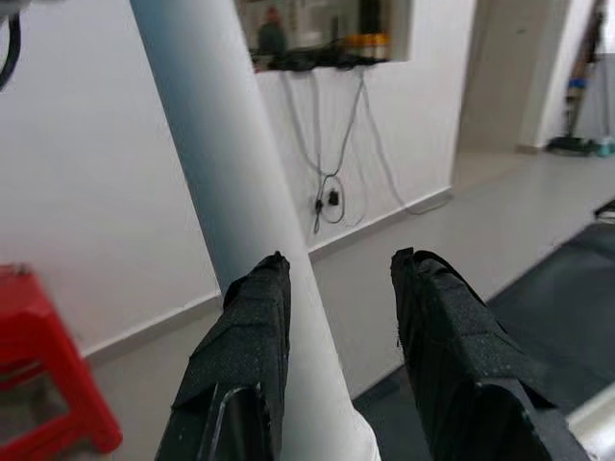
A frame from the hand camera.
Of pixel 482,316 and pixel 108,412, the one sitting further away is pixel 108,412.
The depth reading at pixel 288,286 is 0.099m.
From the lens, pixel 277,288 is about 0.084m away.
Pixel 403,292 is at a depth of 0.089m.
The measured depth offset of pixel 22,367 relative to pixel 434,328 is 0.849m.
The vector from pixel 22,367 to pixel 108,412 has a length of 0.244m.
